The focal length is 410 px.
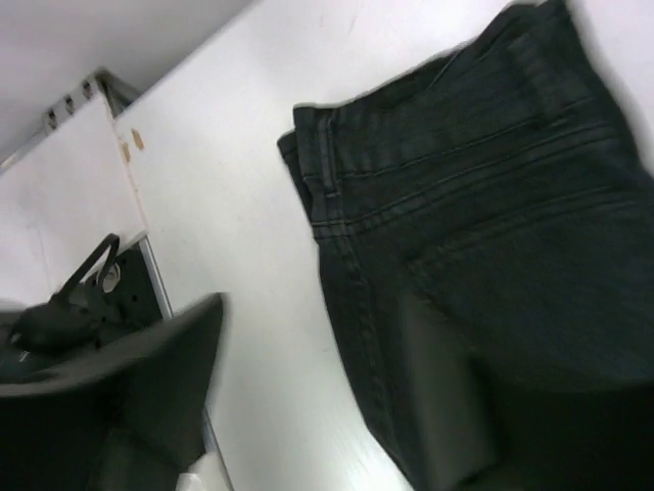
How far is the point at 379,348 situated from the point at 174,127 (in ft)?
0.97

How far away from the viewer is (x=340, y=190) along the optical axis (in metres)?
0.28

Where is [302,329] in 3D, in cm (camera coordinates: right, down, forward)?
(-2.0, 6.1, 30.3)

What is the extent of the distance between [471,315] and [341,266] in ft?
0.30

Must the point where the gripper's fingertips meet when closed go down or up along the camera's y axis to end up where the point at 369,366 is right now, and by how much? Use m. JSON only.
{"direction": "down", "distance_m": 0.059}

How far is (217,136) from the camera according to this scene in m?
0.38

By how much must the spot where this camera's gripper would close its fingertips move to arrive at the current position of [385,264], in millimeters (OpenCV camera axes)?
(43, -9, 119)

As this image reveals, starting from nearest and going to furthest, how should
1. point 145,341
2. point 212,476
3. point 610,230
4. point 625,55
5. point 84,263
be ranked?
point 145,341
point 610,230
point 625,55
point 212,476
point 84,263

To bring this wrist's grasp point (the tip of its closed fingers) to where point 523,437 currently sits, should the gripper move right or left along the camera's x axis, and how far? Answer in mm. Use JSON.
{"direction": "right", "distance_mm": 36}

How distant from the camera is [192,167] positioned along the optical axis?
1.242 feet

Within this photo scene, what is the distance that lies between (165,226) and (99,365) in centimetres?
31.5

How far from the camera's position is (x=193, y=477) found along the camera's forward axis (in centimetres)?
31.1

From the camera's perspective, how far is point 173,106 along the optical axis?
0.41m

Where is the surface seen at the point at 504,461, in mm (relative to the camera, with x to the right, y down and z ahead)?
(31, 37, 70)

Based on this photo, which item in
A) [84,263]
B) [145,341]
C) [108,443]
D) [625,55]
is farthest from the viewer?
[84,263]

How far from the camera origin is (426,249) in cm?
25.8

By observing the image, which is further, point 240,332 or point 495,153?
point 240,332

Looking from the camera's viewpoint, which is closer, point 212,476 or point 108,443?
point 108,443

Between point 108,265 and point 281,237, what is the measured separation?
18.0 cm

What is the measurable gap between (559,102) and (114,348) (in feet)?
0.85

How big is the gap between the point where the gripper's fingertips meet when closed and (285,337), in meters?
0.17

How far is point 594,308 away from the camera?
8.12 inches

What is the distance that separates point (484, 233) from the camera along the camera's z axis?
0.787 feet

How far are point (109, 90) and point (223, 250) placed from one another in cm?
27.1

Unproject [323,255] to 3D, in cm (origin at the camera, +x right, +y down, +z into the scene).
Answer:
(-0.4, 0.5, 28.8)

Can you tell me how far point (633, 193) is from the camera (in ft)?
0.71

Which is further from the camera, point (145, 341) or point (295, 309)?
point (295, 309)
